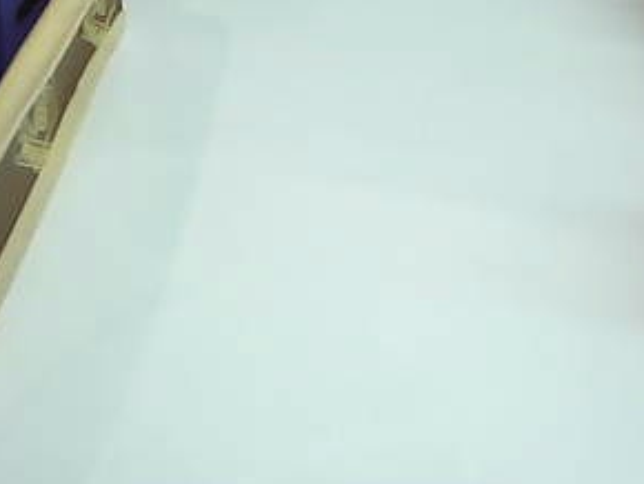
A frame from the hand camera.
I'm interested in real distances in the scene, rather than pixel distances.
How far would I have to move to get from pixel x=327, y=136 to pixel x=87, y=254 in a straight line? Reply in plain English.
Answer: Pixel x=87, y=254 lies at a distance from pixel x=327, y=136 of about 10.1cm.
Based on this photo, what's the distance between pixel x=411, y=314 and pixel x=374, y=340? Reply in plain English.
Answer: As the crow flies, pixel x=411, y=314 to pixel x=374, y=340 is 1.7cm.
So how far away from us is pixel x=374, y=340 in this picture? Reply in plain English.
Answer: The range from the camera to pixel x=374, y=340 is 28.3cm.
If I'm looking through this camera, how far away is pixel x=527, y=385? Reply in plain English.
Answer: In camera coordinates, pixel x=527, y=385 has a depth of 28.0cm.
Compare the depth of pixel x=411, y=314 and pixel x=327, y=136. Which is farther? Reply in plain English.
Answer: Between pixel x=411, y=314 and pixel x=327, y=136, the more distant from the lens is pixel x=327, y=136.
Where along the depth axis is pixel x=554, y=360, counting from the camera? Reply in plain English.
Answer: In this image, the depth of pixel x=554, y=360 is roughly 28.8cm.
